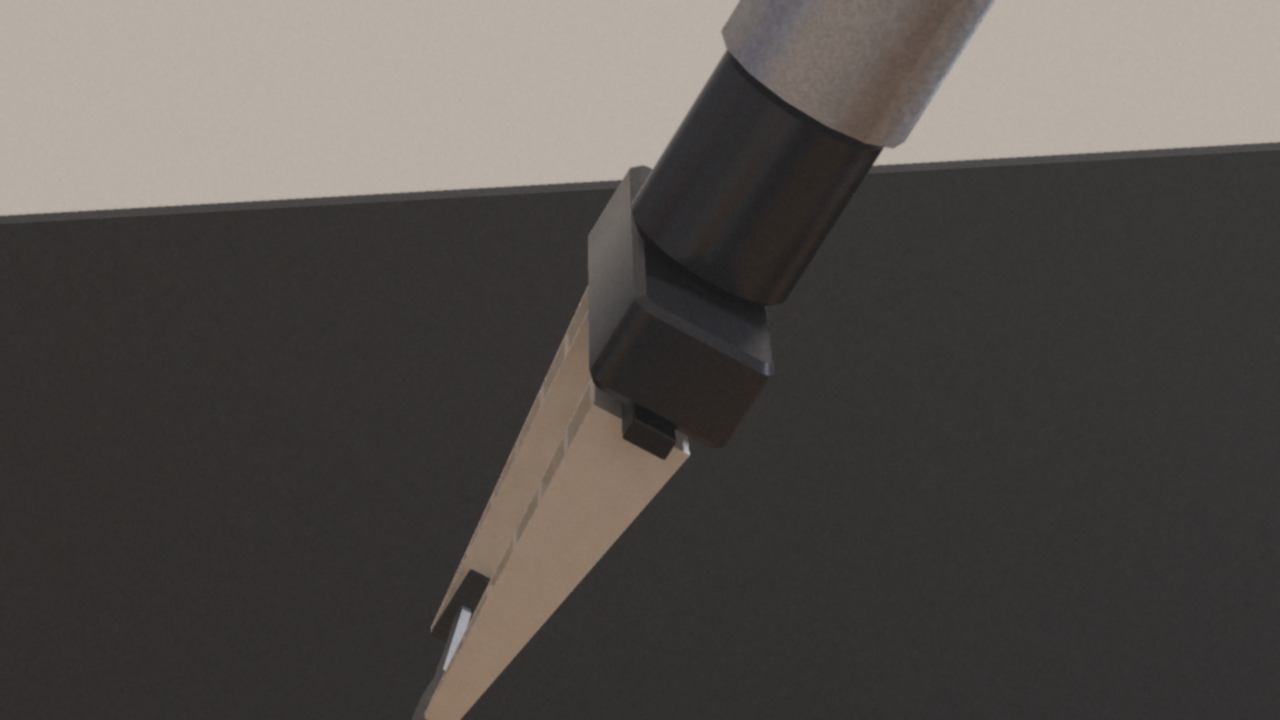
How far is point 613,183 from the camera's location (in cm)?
143.5

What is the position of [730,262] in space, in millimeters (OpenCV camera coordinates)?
(22, -23, 934)

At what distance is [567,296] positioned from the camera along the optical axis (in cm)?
142.5

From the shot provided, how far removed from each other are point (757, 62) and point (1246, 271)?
0.610 metres

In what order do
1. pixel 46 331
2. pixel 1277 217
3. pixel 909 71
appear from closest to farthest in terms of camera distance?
1. pixel 909 71
2. pixel 46 331
3. pixel 1277 217

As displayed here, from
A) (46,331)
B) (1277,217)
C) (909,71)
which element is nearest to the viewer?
(909,71)

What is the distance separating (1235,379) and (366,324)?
0.340 m

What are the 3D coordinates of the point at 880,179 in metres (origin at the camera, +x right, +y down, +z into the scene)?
(0.089, -0.067, 1.448)

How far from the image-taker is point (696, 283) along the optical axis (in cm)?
93.9

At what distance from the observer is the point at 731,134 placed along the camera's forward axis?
3.042 feet

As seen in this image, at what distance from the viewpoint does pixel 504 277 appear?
141.8cm

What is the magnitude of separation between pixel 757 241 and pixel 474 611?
0.474 feet

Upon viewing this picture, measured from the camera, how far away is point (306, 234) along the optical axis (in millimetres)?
1396

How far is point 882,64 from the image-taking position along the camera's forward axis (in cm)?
91.3

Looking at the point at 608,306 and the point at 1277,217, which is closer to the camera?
the point at 608,306

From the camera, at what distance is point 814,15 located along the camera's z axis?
0.912m

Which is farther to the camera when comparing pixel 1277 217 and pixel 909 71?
pixel 1277 217

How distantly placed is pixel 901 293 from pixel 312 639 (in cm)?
25.3

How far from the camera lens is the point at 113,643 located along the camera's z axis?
1404 millimetres

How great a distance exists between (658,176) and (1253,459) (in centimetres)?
61.6

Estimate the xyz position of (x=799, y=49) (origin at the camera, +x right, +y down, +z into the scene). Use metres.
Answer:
(0.037, -0.073, 0.914)

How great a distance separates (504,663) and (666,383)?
0.094m

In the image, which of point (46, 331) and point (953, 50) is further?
point (46, 331)
